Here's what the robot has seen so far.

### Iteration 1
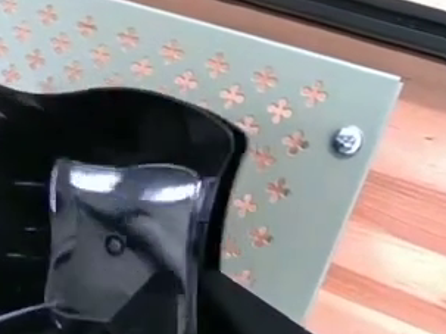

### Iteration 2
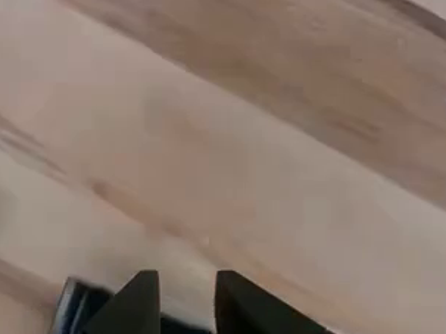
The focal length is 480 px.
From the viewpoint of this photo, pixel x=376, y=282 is 16.4 centimeters away.
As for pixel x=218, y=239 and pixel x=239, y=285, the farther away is pixel x=218, y=239.
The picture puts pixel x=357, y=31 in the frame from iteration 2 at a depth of 14.3 centimeters.
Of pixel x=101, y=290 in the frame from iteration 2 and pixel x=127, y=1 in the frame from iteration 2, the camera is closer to pixel x=127, y=1 in the frame from iteration 2.
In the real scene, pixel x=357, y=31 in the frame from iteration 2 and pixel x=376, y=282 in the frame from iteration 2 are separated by 8.0 centimeters, point to point.
